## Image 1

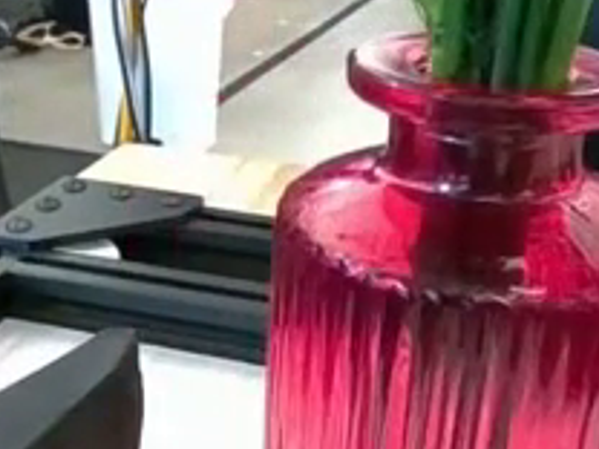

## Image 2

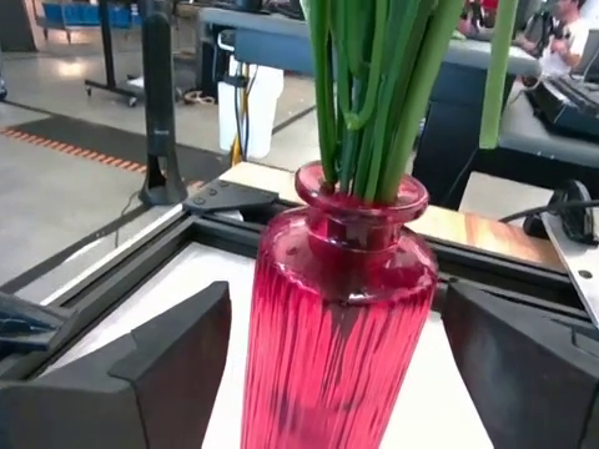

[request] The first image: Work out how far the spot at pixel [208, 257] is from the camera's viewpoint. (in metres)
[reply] 0.342 meters
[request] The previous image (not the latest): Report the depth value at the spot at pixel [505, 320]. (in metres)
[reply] 0.098 meters
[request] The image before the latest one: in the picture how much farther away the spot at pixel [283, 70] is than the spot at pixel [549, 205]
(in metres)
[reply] 3.484 meters
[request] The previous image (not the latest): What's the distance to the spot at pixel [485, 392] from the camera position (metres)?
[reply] 0.101 meters
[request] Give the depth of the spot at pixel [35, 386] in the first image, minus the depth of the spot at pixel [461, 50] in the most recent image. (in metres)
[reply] -0.384 meters
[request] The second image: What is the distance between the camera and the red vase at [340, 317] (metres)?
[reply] 0.093 meters
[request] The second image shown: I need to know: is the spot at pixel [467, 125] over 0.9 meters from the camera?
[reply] no
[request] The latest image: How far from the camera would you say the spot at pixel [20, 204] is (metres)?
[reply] 1.912 meters
